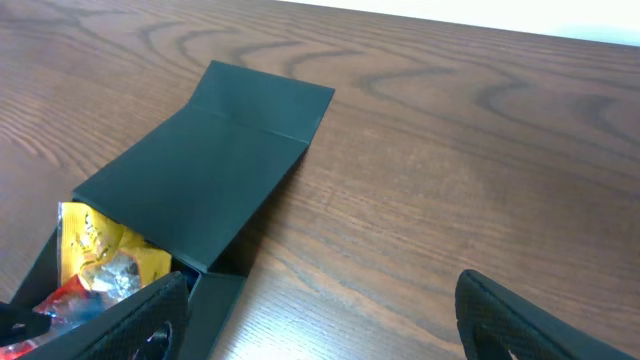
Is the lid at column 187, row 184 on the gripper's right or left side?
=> Hmm, left.
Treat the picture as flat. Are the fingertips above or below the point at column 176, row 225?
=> The fingertips appear below the point at column 176, row 225 in the picture.
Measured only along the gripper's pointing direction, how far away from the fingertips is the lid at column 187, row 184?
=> It's 24.6 cm.
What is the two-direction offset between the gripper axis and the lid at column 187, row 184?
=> You'd move 14.3 cm to the left and 8.2 cm down.
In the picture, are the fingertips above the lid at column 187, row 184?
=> No.
